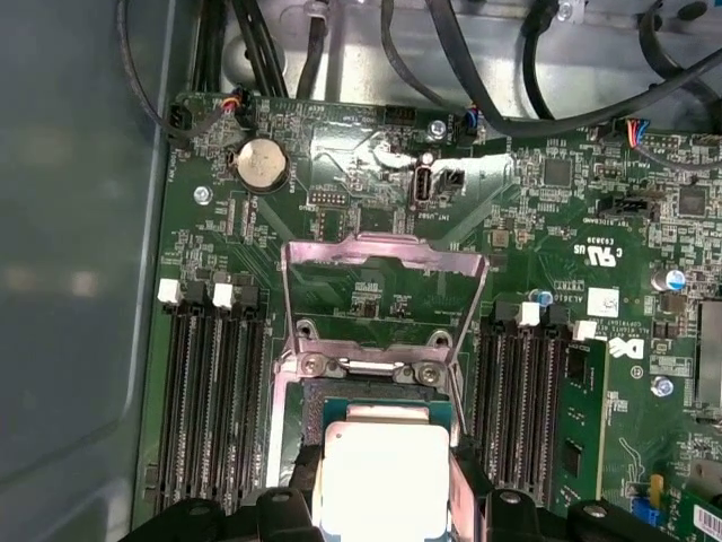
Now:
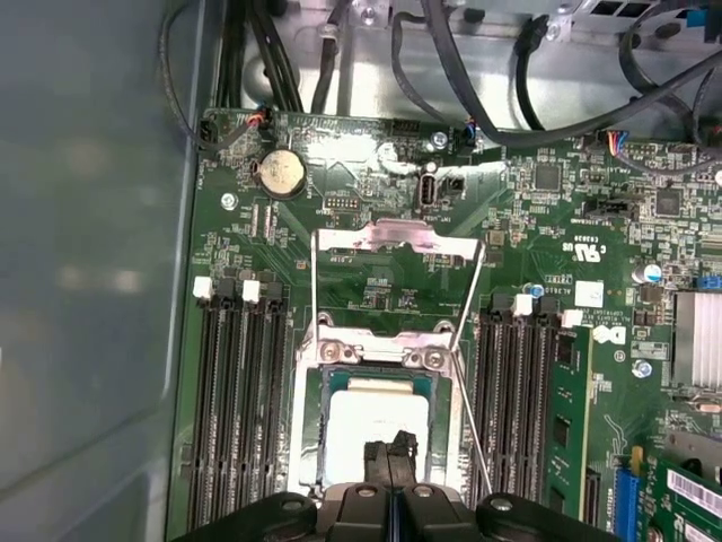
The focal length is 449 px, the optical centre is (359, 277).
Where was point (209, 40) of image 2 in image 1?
[184, 19]
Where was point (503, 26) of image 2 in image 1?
[509, 6]
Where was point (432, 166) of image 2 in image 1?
[429, 158]
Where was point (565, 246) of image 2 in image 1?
[577, 249]
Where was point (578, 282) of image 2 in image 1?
[591, 289]
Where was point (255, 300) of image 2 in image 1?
[228, 306]
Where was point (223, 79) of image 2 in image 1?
[201, 61]
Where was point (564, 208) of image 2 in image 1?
[576, 206]
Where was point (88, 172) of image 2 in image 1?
[15, 154]
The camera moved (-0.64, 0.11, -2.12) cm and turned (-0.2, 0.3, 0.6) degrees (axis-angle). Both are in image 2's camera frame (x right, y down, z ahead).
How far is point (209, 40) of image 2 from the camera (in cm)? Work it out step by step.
Same point in image 1: (184, 19)
Lens distortion: small
With the camera's turn undone = (184, 19) rotated by (0.2, -0.3, -0.6) degrees = (178, 18)
Shift in x = 178 - 209 = -31 px
Pixels from centre = 178 - 359 = -181 px
Depth = (focal length × move right - pixels from centre × move ahead) / shift = (449 × (-0.64) - (-181) × (-2.12)) / (-31) = (-287.36 - 383.72) / (-31) = -671.08 / (-31) = 21.6 cm
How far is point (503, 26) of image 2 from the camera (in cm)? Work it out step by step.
Same point in image 1: (509, 6)
Lens distortion: small
With the camera's turn undone = (509, 6) rotated by (0.2, -0.3, -0.6) degrees = (504, 3)
Shift in y = 3 - 26 = -23 px
Pixels from centre = 3 - 277 = -274 px
Depth = (focal length × move down - pixels from centre × move ahead) / shift = (449 × 0.11 - (-274) × (-2.12)) / (-23) = (49.39 - 580.88) / (-23) = -531.49 / (-23) = 23.1 cm
